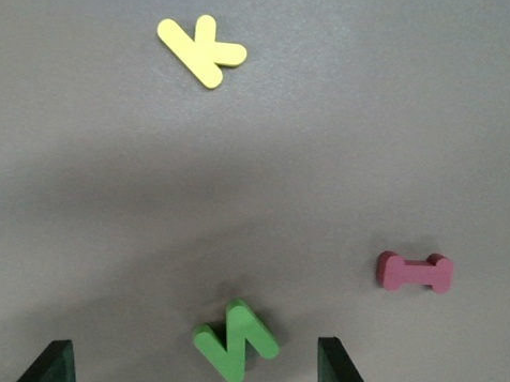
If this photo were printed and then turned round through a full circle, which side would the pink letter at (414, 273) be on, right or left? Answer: right
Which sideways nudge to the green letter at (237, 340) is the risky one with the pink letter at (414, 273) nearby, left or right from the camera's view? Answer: right
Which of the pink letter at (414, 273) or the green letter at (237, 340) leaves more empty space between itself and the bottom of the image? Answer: the pink letter
